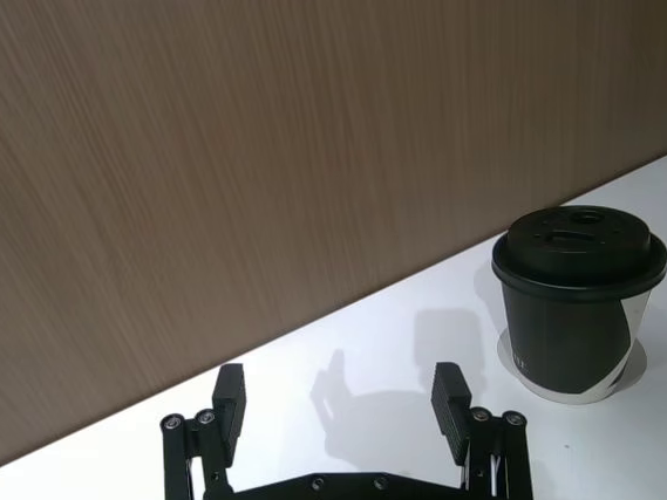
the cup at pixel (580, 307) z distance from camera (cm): 23.3
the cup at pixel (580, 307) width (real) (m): 0.085
